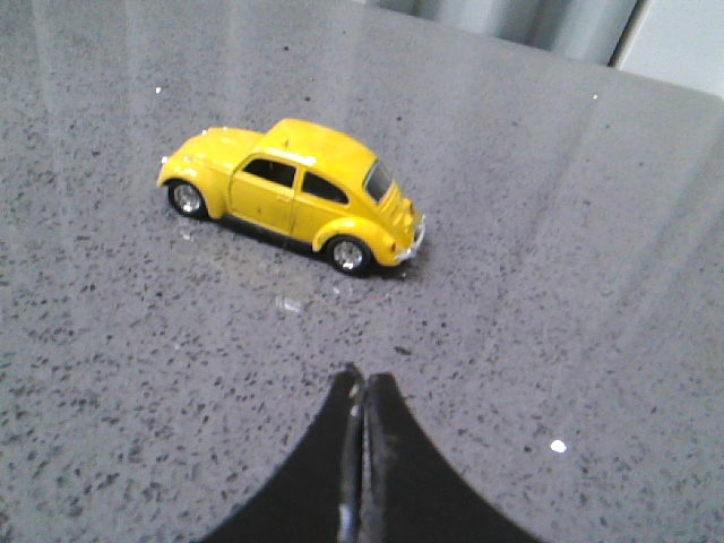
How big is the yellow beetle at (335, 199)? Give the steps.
True size ≈ 10.4 cm
Endpoints: (183, 145), (423, 231)
Apparent size = √((423 - 183)² + (231 - 145)²) = 255 px
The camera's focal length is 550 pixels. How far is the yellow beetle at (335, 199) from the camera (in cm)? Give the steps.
Depth = focal length × true size / apparent size = 550 × 10.4 / 255 = 22.4 cm
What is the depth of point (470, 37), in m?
0.569
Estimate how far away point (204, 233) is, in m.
0.221
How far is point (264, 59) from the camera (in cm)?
39.4
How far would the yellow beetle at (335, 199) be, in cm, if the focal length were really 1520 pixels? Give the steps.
Depth = focal length × true size / apparent size = 1520 × 10.4 / 255 = 62.0 cm
